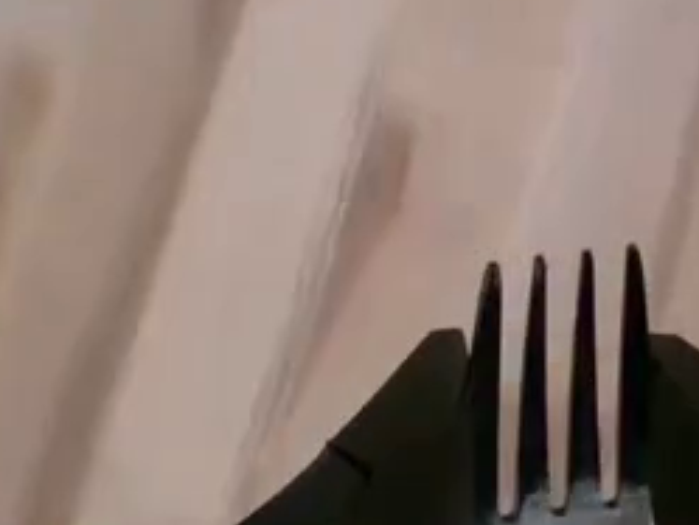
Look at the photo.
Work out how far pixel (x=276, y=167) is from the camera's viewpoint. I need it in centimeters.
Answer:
roughly 25.1 cm
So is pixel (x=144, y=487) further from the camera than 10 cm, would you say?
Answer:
yes
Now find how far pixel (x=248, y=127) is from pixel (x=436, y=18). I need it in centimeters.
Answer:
roughly 6.0 cm
